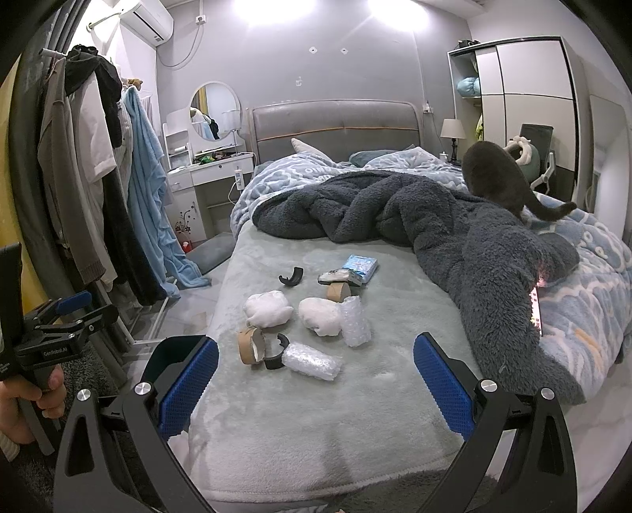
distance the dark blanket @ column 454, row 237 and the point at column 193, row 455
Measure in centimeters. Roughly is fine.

53 cm

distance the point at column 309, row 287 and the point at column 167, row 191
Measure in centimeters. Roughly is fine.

119 cm

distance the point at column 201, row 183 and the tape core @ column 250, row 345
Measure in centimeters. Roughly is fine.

170 cm

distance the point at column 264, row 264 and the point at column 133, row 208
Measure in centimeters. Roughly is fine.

96 cm

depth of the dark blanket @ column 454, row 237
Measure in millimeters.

415 mm

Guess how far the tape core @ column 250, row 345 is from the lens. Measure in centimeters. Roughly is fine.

27 cm

